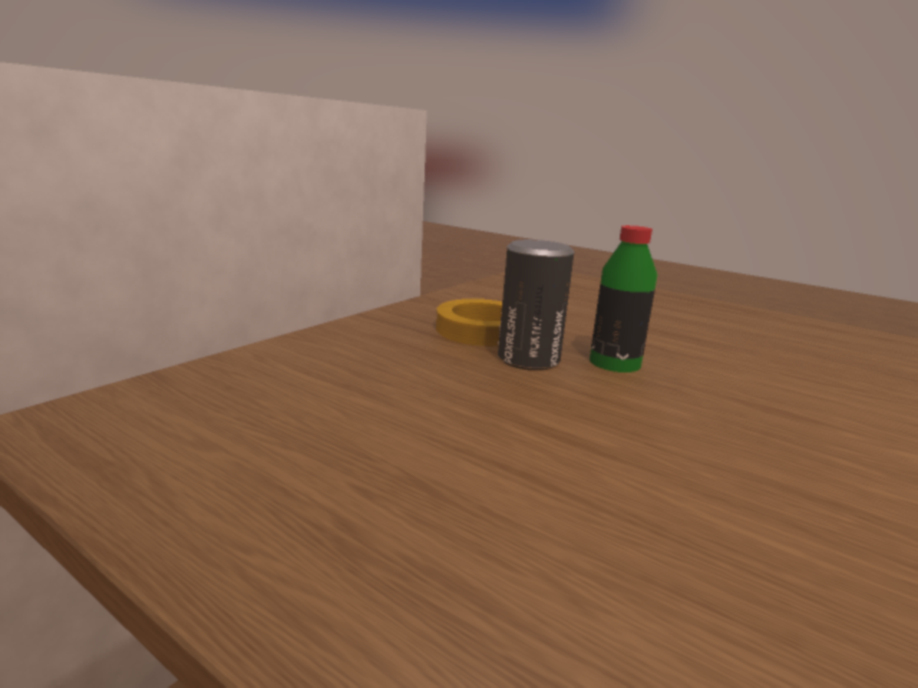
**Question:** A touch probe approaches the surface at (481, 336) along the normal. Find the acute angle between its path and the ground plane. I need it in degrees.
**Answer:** 0°

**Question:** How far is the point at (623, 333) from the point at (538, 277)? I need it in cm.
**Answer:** 10.8 centimetres

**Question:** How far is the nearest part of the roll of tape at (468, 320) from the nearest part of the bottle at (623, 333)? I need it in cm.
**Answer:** 8.0 centimetres

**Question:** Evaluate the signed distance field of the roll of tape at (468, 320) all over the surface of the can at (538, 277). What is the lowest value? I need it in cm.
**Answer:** 1.3 centimetres

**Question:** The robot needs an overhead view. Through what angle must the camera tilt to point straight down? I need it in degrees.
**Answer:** 70°

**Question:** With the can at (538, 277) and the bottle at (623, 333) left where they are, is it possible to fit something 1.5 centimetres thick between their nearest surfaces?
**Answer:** Yes

